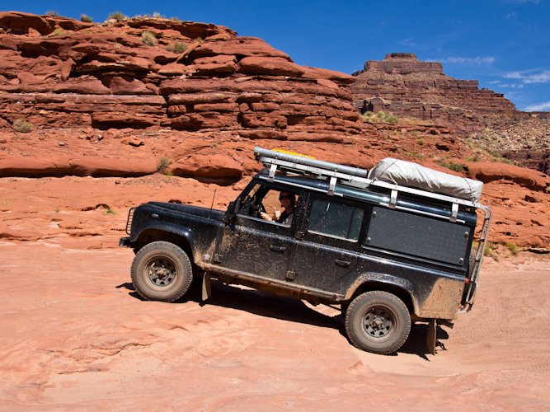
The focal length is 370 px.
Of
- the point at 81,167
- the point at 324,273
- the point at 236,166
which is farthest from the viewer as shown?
the point at 236,166

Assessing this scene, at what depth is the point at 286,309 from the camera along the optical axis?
253 inches

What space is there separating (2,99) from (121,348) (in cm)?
2345

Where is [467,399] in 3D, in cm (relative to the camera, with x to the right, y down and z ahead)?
(188, 189, 355)

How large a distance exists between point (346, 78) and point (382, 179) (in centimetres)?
2295

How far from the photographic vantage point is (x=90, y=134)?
2070 centimetres

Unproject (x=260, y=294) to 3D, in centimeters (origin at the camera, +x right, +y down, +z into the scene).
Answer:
(-29, 173, 722)

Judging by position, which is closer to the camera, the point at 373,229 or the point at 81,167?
the point at 373,229

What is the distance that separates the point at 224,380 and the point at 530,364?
4.35 metres

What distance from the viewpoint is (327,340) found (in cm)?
503

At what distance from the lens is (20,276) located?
625 centimetres

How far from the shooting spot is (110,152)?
1738 centimetres

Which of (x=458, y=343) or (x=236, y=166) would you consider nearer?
(x=458, y=343)

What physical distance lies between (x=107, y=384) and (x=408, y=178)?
4227 millimetres

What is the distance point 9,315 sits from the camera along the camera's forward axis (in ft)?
14.0

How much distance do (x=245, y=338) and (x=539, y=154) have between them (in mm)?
79696

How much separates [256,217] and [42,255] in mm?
5767

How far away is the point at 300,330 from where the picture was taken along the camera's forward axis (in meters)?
5.28

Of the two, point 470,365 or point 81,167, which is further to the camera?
point 81,167

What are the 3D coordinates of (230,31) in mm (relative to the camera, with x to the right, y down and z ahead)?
(-3384, -13319, 28261)

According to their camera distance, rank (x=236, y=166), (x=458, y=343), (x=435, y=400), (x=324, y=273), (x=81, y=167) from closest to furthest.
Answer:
(x=435, y=400) → (x=324, y=273) → (x=458, y=343) → (x=81, y=167) → (x=236, y=166)

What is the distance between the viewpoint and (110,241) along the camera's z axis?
33.8ft

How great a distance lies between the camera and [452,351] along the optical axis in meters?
5.74
